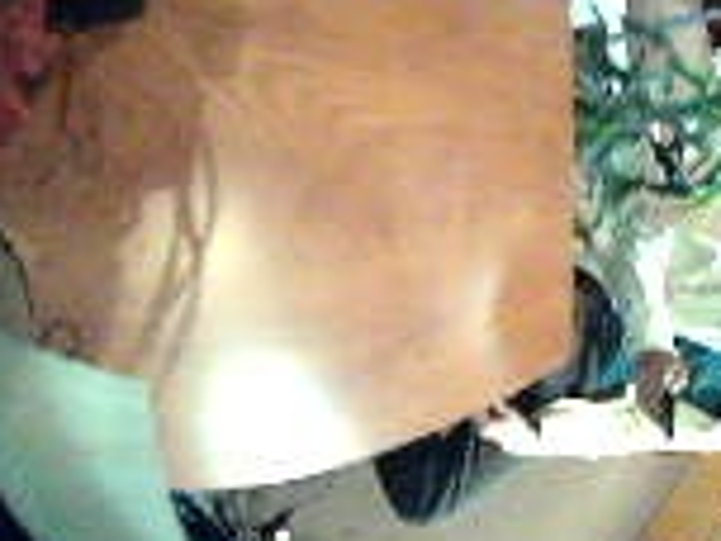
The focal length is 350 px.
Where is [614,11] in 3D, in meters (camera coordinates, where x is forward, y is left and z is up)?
(0.645, -0.692, 0.713)

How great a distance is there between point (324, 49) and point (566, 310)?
14.98 inches

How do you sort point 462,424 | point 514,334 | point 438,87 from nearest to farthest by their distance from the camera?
point 438,87
point 514,334
point 462,424

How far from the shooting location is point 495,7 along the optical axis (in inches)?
10.21

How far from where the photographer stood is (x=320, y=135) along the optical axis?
24.2 cm

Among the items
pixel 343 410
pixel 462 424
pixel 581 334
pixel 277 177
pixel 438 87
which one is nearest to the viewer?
pixel 277 177

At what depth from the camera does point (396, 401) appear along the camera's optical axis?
0.32 metres

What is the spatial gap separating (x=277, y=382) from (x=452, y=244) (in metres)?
0.17

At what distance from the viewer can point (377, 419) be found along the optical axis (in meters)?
0.32

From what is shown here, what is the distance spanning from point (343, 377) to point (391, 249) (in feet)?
0.34

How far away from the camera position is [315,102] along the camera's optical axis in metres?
0.23

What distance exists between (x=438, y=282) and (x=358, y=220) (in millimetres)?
90

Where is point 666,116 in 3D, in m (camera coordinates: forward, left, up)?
(0.433, -0.536, 0.240)

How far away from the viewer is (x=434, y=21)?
0.799 ft

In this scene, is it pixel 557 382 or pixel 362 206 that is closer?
pixel 362 206

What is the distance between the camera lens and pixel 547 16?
28.4 centimetres

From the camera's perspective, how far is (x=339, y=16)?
0.22 meters

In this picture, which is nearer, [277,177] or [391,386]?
[277,177]

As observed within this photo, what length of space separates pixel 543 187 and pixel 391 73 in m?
0.20

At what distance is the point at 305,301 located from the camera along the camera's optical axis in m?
0.27

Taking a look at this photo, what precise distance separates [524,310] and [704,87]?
0.42 meters

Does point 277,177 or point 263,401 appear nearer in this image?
point 277,177

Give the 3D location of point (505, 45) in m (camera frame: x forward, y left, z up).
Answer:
(0.274, -0.127, 0.211)
